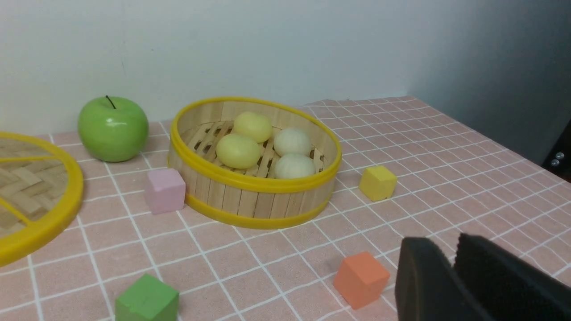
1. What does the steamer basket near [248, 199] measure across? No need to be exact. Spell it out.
one hundred ninety-six millimetres
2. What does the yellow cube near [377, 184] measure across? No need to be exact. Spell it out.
fifty-one millimetres
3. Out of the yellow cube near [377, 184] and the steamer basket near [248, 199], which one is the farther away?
the yellow cube
